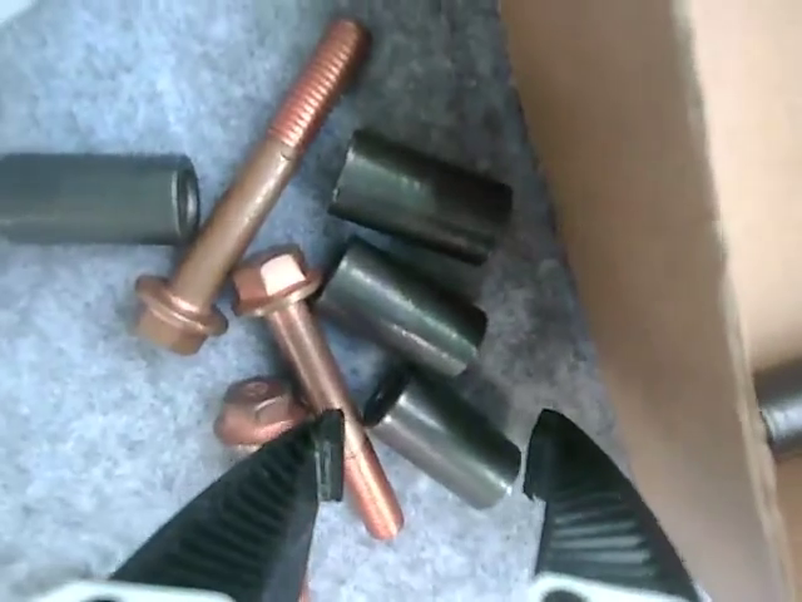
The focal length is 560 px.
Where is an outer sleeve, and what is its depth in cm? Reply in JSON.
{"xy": [420, 193], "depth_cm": 11.6}
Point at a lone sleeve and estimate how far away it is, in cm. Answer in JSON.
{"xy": [102, 196], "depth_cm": 11.0}
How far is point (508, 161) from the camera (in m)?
0.127
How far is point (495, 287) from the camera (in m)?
0.135
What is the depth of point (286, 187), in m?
0.124
